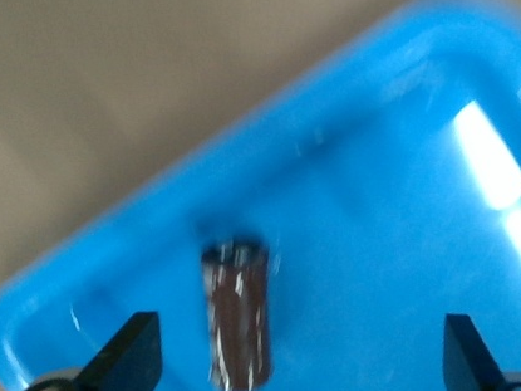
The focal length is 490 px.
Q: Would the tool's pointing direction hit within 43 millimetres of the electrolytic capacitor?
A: Yes
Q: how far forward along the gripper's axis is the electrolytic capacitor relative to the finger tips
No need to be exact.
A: Close to 37 millimetres.
